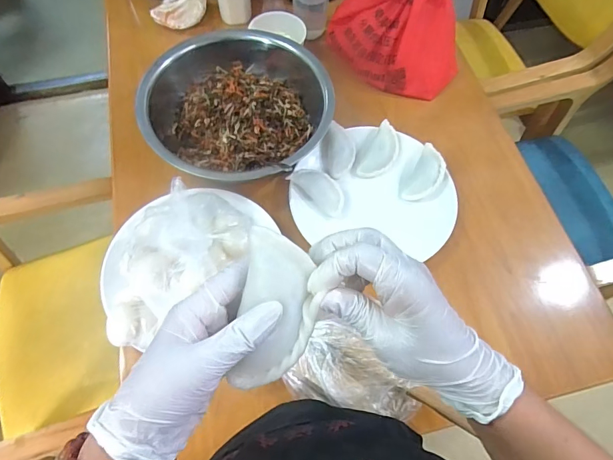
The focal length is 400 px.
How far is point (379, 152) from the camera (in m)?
0.746
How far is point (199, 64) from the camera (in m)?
0.676
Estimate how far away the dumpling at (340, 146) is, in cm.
74.7
